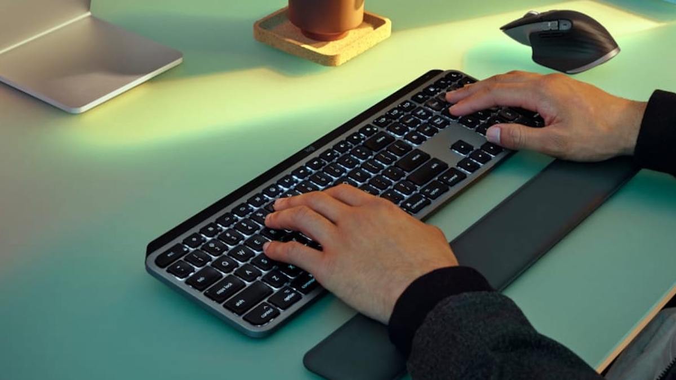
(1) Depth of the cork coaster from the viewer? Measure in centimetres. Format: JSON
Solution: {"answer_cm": 139}
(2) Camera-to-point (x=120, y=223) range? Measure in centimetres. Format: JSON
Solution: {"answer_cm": 118}
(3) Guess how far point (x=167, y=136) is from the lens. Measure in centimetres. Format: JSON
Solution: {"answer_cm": 128}
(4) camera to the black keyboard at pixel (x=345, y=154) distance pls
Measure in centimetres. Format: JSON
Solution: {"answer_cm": 123}
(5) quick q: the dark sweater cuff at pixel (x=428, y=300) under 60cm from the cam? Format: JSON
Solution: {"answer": false}
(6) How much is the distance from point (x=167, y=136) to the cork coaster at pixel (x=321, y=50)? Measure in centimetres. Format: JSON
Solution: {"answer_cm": 19}
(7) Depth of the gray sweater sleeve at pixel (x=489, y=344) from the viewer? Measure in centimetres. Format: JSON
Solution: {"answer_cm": 103}
